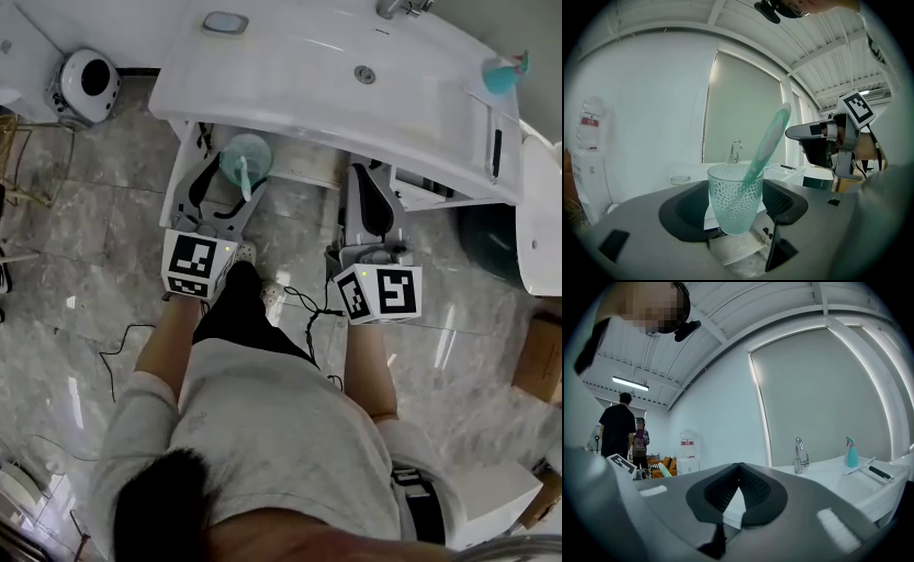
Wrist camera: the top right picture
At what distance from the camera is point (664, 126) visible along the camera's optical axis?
53.3 cm

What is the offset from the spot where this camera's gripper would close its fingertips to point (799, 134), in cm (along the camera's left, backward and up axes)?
(-11.5, -3.4, 6.4)

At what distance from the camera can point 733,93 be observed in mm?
1029

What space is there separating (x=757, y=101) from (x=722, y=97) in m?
0.581

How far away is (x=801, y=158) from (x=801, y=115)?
1.216 m

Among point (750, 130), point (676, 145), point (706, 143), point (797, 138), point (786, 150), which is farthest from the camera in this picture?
point (786, 150)

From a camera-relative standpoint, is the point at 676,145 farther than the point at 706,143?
No

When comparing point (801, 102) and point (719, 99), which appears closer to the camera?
point (719, 99)

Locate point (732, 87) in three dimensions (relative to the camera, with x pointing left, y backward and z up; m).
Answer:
(0.080, -1.033, 0.730)

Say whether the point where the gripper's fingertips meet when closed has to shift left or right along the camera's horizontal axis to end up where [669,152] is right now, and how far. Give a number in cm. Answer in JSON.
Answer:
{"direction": "left", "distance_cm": 56.1}

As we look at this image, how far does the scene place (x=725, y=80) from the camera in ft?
3.233

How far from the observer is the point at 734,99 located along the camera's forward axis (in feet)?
3.399

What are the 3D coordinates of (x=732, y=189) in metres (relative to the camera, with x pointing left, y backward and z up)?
(0.006, -0.071, -0.047)

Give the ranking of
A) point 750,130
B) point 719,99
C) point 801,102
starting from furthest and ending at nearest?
point 801,102 > point 750,130 > point 719,99

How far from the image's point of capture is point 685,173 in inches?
19.01

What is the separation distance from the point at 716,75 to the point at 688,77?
1.447 feet

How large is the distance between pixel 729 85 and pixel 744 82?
29.3cm

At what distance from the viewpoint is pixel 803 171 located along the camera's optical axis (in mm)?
570

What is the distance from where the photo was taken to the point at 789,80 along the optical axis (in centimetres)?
160.3

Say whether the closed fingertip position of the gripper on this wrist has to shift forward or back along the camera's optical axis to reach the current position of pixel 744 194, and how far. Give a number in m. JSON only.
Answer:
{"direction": "back", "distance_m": 0.038}

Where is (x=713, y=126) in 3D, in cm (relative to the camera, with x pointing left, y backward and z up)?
(27.5, -88.4, 14.9)

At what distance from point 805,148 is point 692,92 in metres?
0.889

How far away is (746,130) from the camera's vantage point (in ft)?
3.553

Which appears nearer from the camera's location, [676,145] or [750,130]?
[676,145]

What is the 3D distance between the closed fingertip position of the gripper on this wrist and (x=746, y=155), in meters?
0.962

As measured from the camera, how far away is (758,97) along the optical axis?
124.5cm

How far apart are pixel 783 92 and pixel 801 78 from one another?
101.8 centimetres
